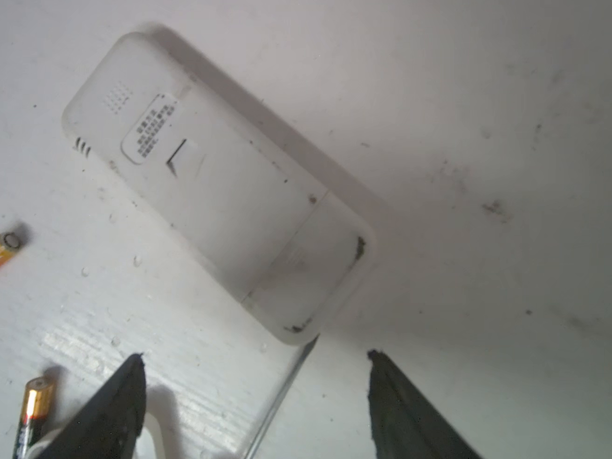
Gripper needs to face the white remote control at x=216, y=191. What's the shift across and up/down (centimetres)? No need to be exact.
I'd say 2 cm left and 3 cm up.

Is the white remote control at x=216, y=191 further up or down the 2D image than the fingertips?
The white remote control at x=216, y=191 is further up in the 2D image.

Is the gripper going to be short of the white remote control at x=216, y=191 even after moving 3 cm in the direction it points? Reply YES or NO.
YES

